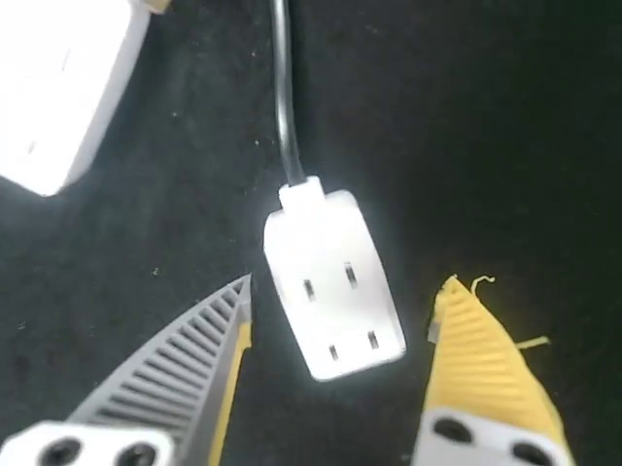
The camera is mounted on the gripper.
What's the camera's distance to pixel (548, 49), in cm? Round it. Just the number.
11
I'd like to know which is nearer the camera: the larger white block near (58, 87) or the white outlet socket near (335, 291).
larger white block
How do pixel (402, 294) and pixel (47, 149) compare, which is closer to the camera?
pixel (47, 149)
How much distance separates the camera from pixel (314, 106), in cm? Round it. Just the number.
12
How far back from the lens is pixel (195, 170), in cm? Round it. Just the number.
13
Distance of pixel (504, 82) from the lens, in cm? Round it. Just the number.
12
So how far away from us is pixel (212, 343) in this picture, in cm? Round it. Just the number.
10
